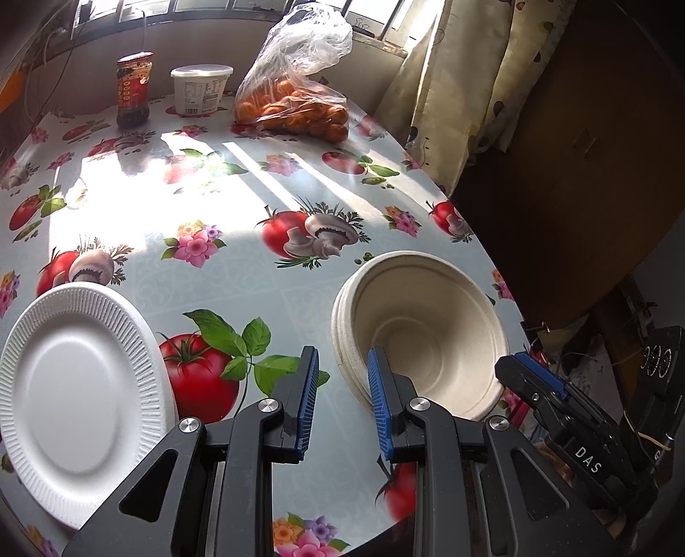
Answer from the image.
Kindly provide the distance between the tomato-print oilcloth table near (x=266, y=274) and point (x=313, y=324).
The distance separating the tomato-print oilcloth table near (x=266, y=274) and point (x=313, y=324) is roughly 6 cm.
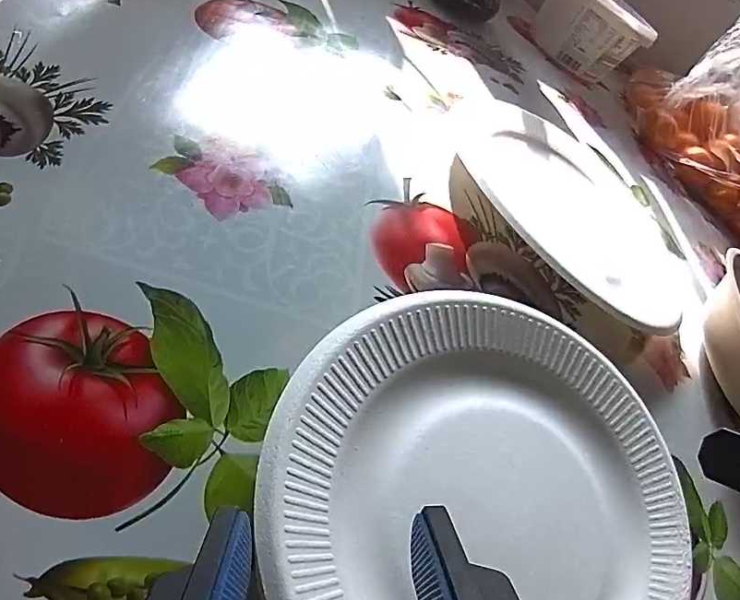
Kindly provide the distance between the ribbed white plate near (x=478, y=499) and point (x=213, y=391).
The distance separating the ribbed white plate near (x=478, y=499) and point (x=213, y=391) is roughly 9 cm.
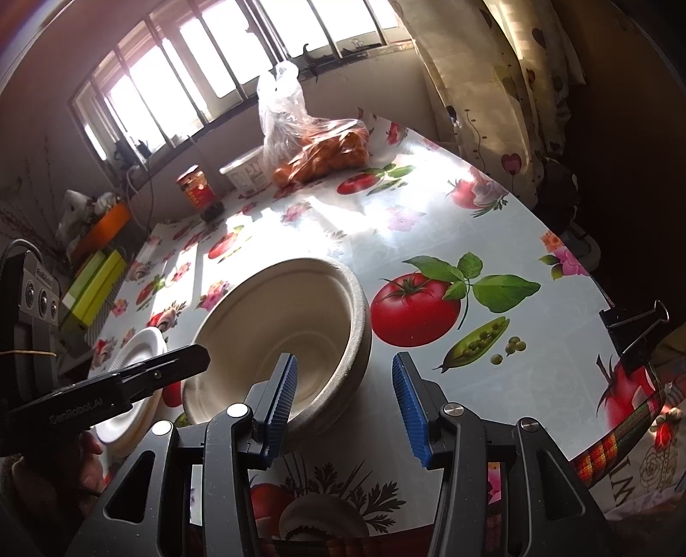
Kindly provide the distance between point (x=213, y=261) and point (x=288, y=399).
The distance separating point (x=213, y=261) and point (x=288, y=399) is roughly 36 cm.
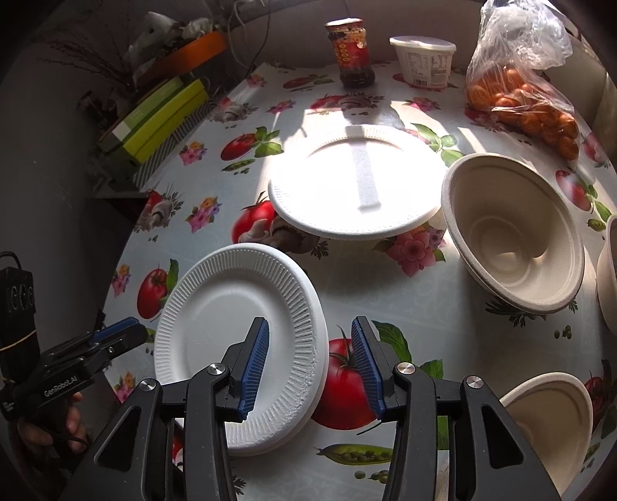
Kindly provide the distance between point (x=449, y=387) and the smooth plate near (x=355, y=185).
The distance separating point (x=449, y=387) and the smooth plate near (x=355, y=185) is roughly 20 cm.
